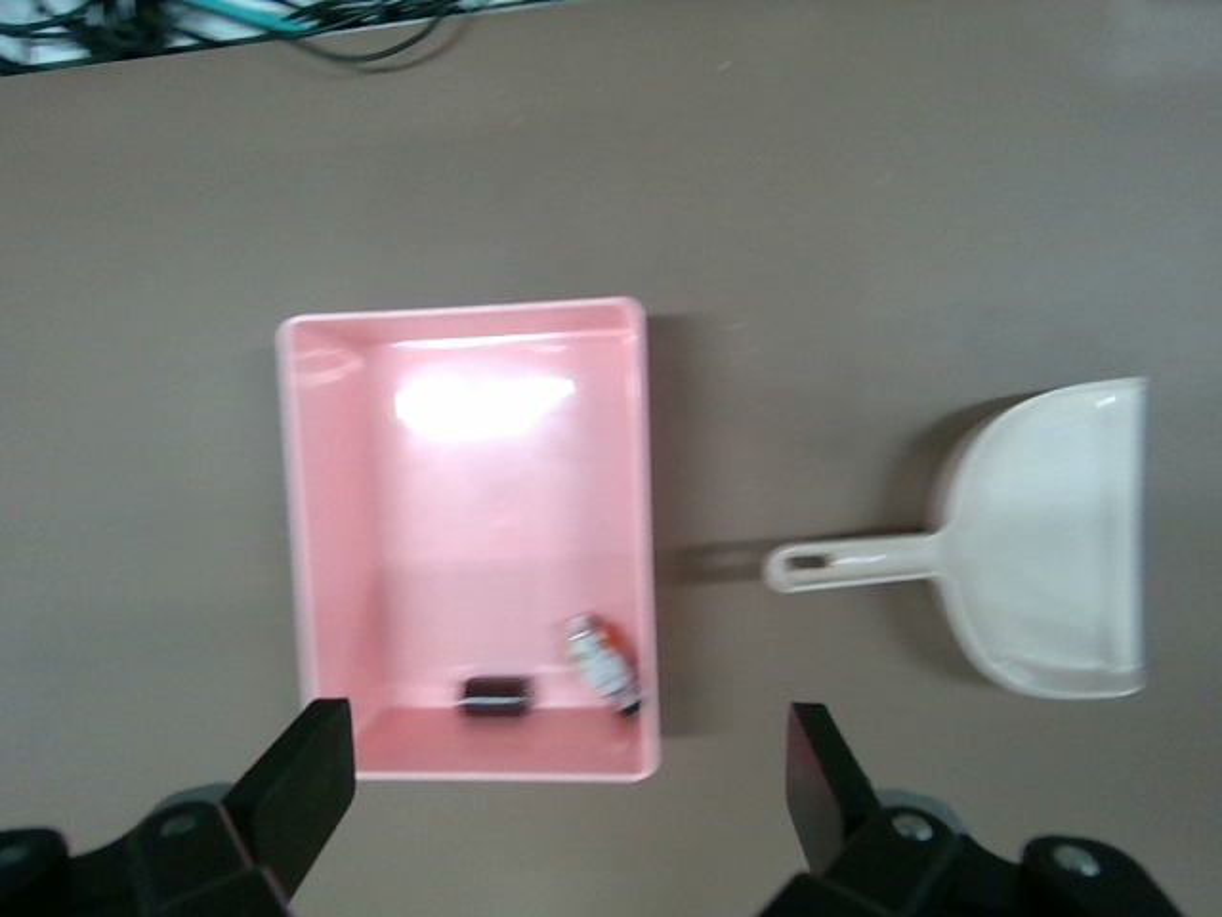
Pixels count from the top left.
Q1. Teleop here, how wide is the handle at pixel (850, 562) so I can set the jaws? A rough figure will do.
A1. Somewhere near 3 centimetres.

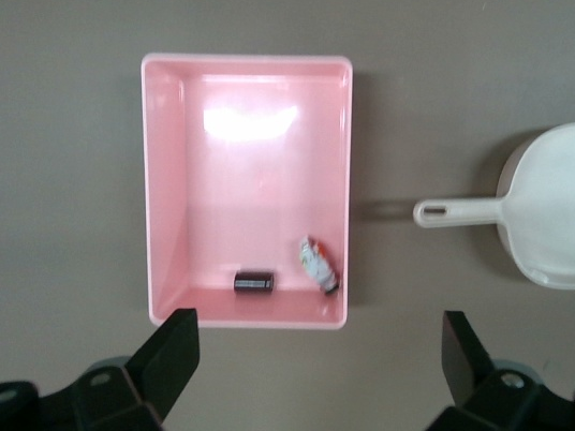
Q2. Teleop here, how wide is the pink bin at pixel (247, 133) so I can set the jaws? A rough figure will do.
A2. Somewhere near 26 centimetres.

